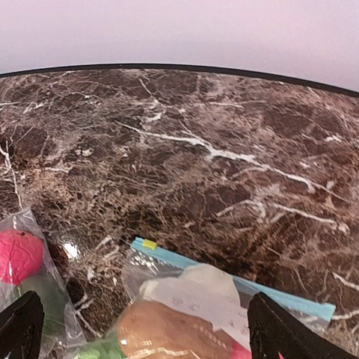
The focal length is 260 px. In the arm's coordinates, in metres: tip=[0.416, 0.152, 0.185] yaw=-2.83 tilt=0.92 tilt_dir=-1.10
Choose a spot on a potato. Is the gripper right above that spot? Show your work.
Potato: pixel (159, 333)
Where the gripper would land: (169, 304)
Offset right in the picture ≈ -0.005 m
Offset up in the picture ≈ -0.019 m
Picture right, in the arm's axes = (cos(yaw), sin(yaw)) = (cos(-2.83), sin(-2.83)) = (-0.952, -0.307)
Picture up, in the arm's axes = (-sin(yaw), cos(yaw)) = (0.307, -0.952)
Move = offset right * picture right + offset up * picture up = -0.005 * (-0.952, -0.307) + (-0.019) * (0.307, -0.952) = (-0.001, 0.020) m
New position = tip + move = (0.416, 0.152) + (-0.001, 0.020) = (0.415, 0.172) m
Length of the move = sqrt((-0.001)^2 + 0.020^2) = 0.02002 m
Lined up (within 0.02 m)? 0.02002 >= 0.02, so no
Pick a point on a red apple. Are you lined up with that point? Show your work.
Red apple: pixel (17, 256)
Where the gripper would land: (169, 304)
Offset right in the picture ≈ -0.167 m
Offset up in the picture ≈ 0.040 m
Picture right, in the arm's axes = (cos(yaw), sin(yaw)) = (cos(-2.83), sin(-2.83)) = (-0.952, -0.307)
Picture up, in the arm's axes = (-sin(yaw), cos(yaw)) = (0.307, -0.952)
Move = offset right * picture right + offset up * picture up = -0.167 * (-0.952, -0.307) + 0.040 * (0.307, -0.952) = (0.171, 0.013) m
New position = tip + move = (0.416, 0.152) + (0.171, 0.013) = (0.587, 0.165) m
Length of the move = sqrt(0.171^2 + 0.013^2) = 0.171 m
Lined up (within 0.02 m)? 0.171 >= 0.02, so no
